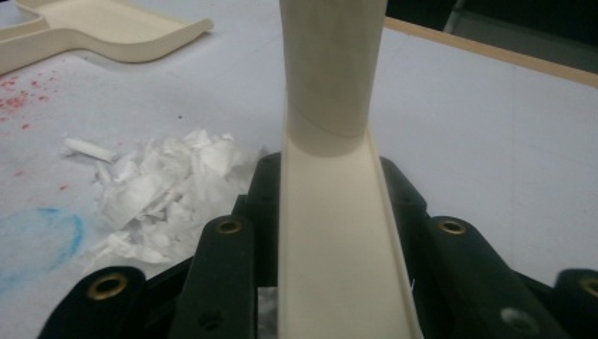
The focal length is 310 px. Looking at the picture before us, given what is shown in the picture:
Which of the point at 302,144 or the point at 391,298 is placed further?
the point at 302,144

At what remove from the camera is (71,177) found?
176 millimetres

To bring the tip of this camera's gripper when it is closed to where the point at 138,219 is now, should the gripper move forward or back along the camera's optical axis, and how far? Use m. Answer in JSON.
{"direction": "forward", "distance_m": 0.044}

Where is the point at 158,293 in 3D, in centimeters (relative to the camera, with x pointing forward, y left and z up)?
(6.4, 2.9, -2.6)

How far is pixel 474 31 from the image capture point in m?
1.40

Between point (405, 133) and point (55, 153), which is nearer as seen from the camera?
point (55, 153)

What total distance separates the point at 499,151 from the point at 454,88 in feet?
0.28

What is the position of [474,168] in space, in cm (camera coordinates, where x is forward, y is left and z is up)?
(21.4, -12.3, 0.0)

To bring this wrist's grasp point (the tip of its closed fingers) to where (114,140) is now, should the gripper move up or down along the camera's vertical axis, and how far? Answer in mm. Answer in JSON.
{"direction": "up", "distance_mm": 25}

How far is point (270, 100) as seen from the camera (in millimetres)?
246

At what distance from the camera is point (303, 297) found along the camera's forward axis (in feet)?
0.21

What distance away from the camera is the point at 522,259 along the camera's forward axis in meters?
0.17

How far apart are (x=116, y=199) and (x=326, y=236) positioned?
137 mm

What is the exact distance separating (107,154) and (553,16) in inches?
66.93

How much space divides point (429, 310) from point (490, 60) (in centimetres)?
36.6

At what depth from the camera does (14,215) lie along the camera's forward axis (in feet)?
0.51

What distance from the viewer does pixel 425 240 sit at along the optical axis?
0.07m

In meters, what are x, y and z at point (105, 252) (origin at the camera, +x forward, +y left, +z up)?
(0.145, 0.092, -0.040)

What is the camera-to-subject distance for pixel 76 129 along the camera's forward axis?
203mm

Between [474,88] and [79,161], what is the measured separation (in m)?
0.33

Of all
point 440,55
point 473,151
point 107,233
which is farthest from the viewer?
point 440,55

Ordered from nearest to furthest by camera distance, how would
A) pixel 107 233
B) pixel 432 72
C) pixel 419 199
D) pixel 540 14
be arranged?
pixel 419 199 < pixel 107 233 < pixel 432 72 < pixel 540 14

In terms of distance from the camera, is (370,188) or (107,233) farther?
(107,233)

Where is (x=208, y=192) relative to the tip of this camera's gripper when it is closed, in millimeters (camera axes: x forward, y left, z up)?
(50, 57, -6)

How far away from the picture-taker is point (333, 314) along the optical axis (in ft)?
0.21

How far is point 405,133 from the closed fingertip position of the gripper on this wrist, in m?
0.15

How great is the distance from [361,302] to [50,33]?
0.32m
